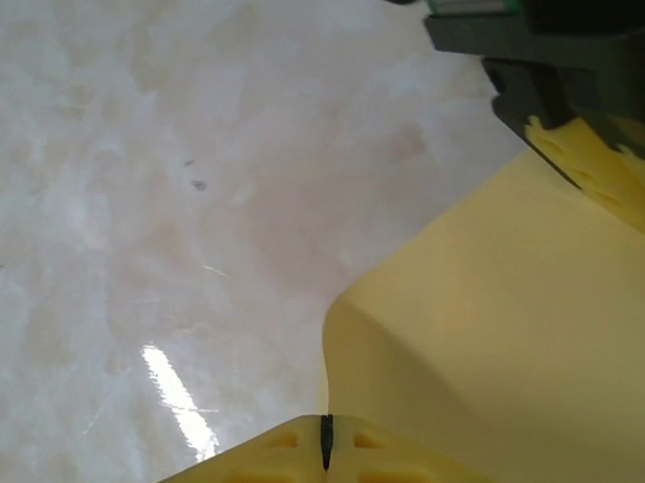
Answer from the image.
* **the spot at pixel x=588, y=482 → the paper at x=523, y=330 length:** 4.0 cm
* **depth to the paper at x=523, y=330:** 13.0 cm
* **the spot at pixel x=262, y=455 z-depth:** 7.4 cm
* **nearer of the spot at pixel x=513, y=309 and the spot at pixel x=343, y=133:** The spot at pixel x=513, y=309
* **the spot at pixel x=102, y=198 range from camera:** 17.6 cm
